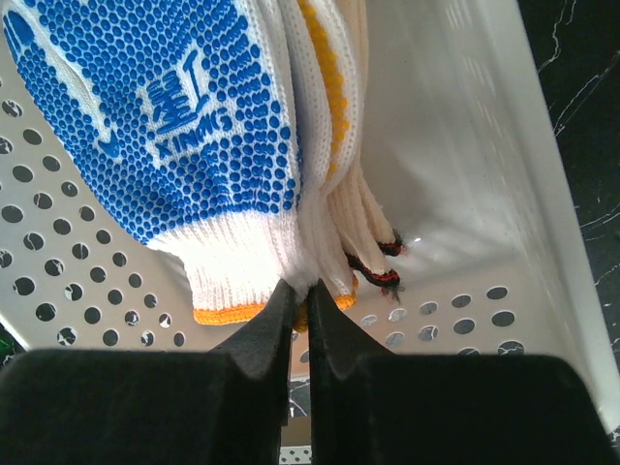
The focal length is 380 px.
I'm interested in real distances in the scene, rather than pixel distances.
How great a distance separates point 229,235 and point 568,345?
11.9cm

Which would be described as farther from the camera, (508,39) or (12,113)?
(12,113)

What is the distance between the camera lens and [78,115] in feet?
0.498

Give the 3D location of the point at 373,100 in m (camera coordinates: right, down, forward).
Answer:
(0.025, -0.055, 0.153)

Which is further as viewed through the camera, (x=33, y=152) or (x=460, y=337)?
(x=33, y=152)

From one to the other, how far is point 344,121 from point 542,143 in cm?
6.9

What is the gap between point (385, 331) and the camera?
171 millimetres

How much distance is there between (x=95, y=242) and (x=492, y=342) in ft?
0.638

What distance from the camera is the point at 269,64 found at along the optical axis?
112 mm

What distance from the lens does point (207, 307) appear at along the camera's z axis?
166 mm

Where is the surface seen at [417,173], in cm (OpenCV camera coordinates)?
(4.5, -2.7, 16.2)

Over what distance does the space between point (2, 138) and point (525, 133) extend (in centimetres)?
21.7

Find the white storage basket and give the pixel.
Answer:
(446, 145)

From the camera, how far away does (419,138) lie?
155 millimetres

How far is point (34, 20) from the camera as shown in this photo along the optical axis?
5.47 inches

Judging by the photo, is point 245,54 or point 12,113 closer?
point 245,54

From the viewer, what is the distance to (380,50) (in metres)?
0.144

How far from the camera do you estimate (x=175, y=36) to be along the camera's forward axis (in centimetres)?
12.5
